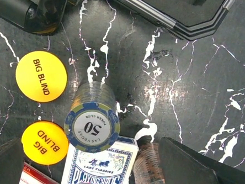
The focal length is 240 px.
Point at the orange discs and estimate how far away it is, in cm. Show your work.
Pixel: (40, 76)
Endpoints: (17, 64), (65, 88)
Apparent size = √((65 - 17)² + (88 - 64)²) = 54 px
Actual size ≈ 4.9 cm
Depth = focal length · actual size / apparent size = 240 · 4.9 / 54 = 21.8 cm
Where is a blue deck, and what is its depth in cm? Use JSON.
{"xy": [99, 178], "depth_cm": 24.2}
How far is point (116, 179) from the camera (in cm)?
24.2
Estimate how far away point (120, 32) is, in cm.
21.1
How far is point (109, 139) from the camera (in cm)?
17.4
